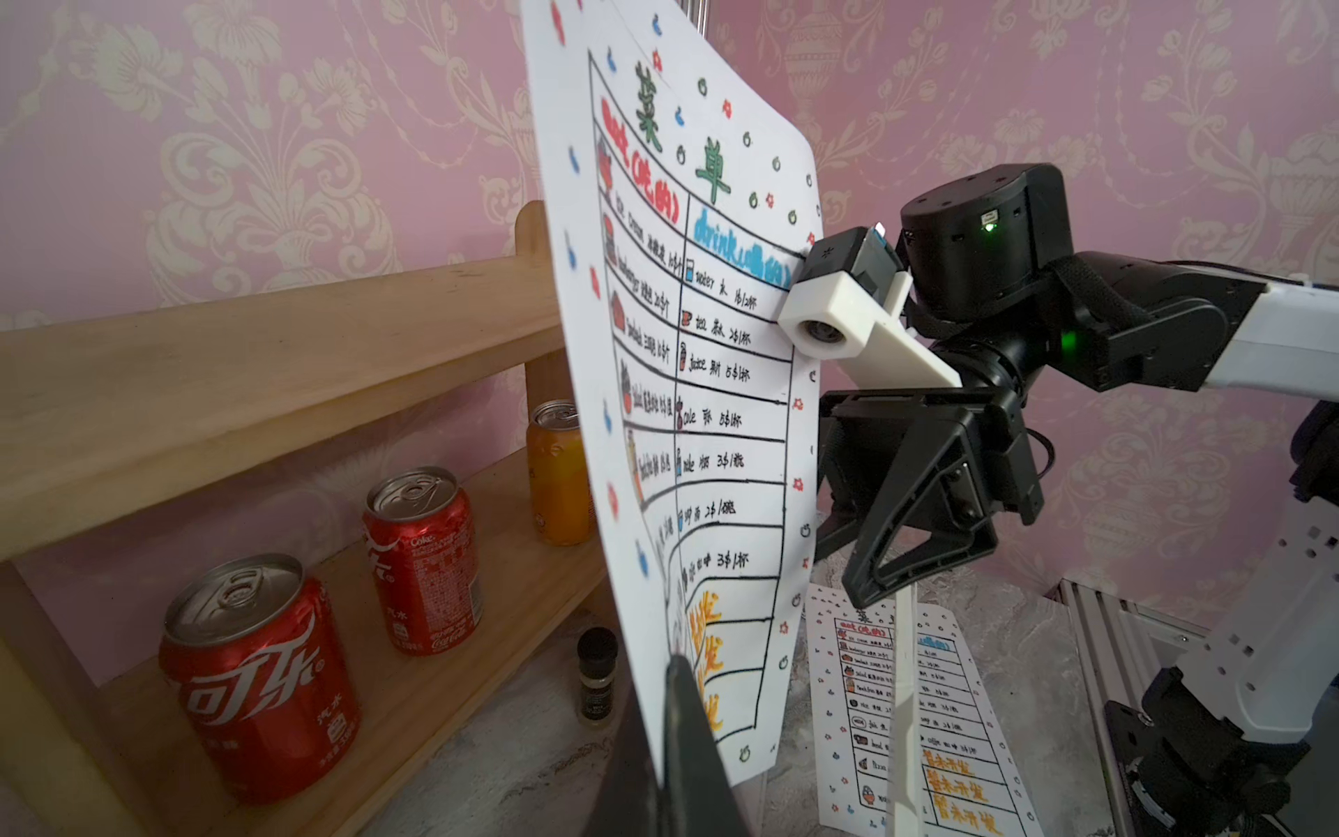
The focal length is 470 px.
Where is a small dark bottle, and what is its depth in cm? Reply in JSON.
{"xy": [597, 672], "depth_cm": 47.2}
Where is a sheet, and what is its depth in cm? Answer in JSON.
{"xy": [676, 169], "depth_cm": 14.2}
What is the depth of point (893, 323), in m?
0.200
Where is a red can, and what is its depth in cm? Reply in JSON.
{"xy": [248, 652], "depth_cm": 21.3}
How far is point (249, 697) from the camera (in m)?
0.218
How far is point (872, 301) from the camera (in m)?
0.192
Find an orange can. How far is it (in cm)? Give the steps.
Location: (555, 455)
Opposite edges: (544, 403), (569, 545)
Span in pixels = sqrt((569 - 544)^2 + (545 - 403)^2) = 144 px
Real span: about 12.2 cm
Distance from the camera = focal length * real span / span in pixels = 470 * 12.2 / 144 = 39.8 cm
